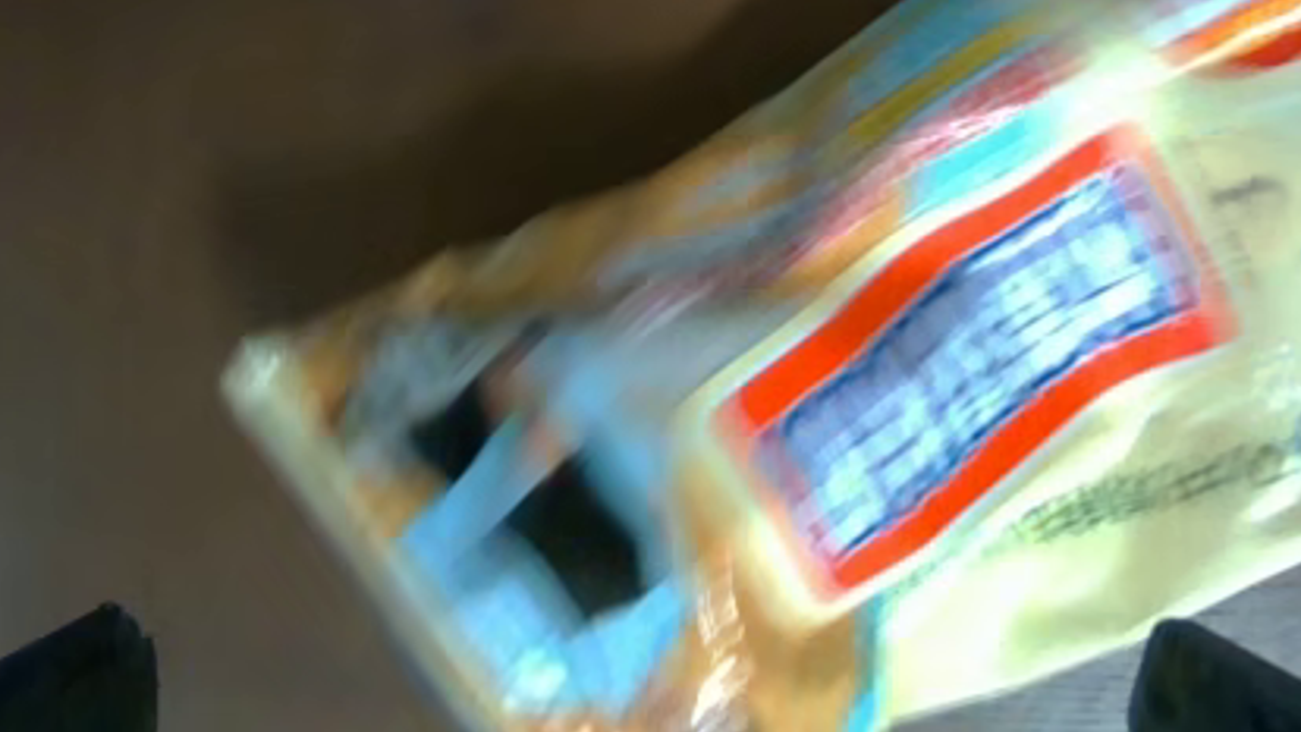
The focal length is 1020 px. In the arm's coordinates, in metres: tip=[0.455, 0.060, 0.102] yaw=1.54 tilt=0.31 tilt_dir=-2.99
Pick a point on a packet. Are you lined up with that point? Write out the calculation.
Packet: pixel (1139, 287)
Going straight down, the gripper lands at: (658, 503)
Offset right in the image ≈ 0.073 m
Offset up in the image ≈ 0.028 m
Image right, in the arm's axes = (cos(yaw), sin(yaw)) = (cos(1.54), sin(1.54)) = (0.031, 1.000)
Image up, in the arm's axes = (-sin(yaw), cos(yaw)) = (-1.000, 0.031)
Move = offset right × image right + offset up × image up = 0.073 × (0.031, 1.000) + 0.028 × (-1.000, 0.031) = (-0.026, 0.074) m
New position = tip + move = (0.455, 0.060) + (-0.026, 0.074) = (0.429, 0.134) m
Distance to move = √((-0.026)² + 0.074²) = 0.078 m
Lined up (within 0.02 m)? 0.078 ≥ 0.02, so no
